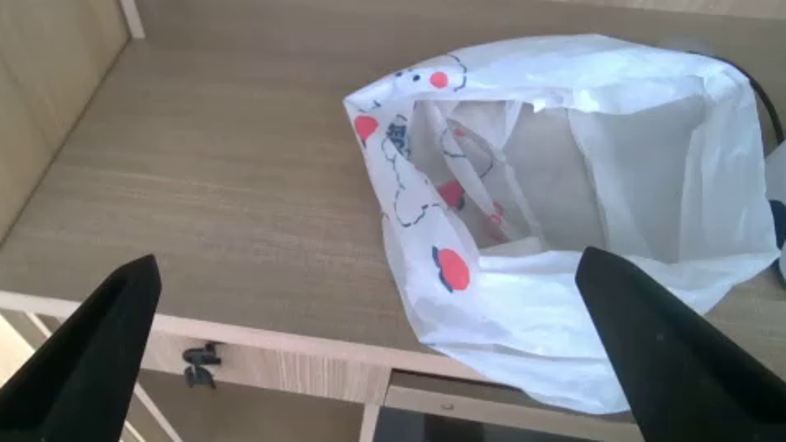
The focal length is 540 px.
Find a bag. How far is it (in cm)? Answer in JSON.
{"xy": [562, 202], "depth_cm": 45.0}
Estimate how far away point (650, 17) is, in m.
0.615
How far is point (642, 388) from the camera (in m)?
0.103
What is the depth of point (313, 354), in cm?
39.9
